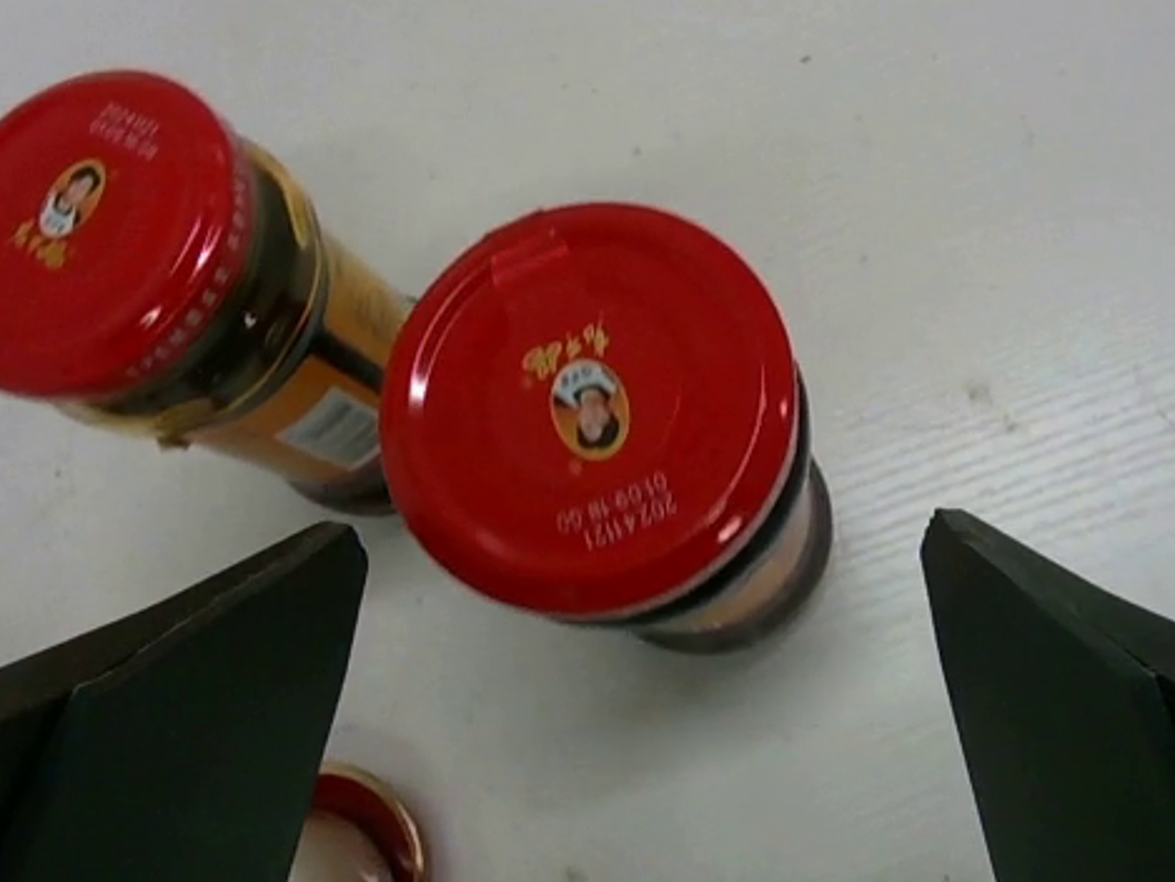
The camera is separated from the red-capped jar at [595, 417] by 148 millimetres.
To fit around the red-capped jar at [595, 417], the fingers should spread 69 millimetres.
